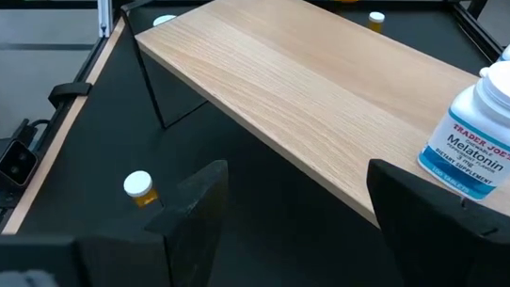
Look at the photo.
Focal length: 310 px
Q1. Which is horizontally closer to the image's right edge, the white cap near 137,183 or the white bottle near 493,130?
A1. the white bottle

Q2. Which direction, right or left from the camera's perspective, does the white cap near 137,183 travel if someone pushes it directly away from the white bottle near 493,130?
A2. left

